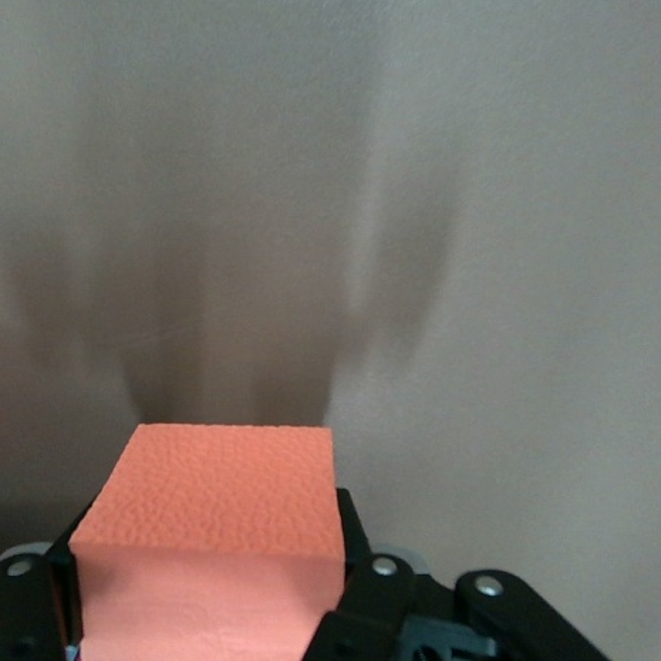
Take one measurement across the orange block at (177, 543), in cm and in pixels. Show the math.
Physical size ~ 5.8 cm
Endpoints: (70, 543), (341, 543)
Size in pixels = 341 - 70 = 271 px
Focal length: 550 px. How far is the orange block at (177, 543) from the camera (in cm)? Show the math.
Depth = focal length * physical size / size in pixels = 550 * 5.8 / 271 = 11.8 cm
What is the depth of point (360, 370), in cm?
18.8
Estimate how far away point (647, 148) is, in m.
0.16
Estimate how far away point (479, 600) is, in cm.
10.2
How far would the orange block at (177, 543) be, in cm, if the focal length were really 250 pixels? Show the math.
Depth = focal length * physical size / size in pixels = 250 * 5.8 / 271 = 5.4 cm
